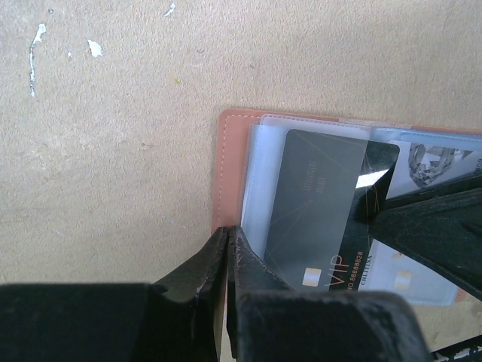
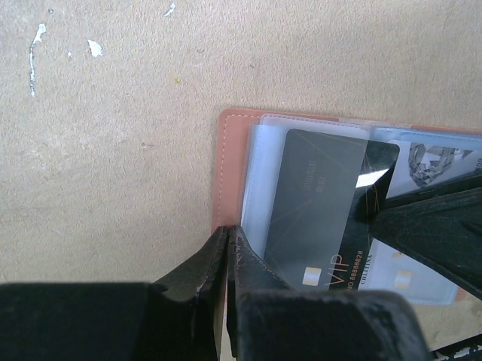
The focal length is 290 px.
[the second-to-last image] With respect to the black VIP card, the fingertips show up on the left side of the frame.
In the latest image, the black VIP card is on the right.
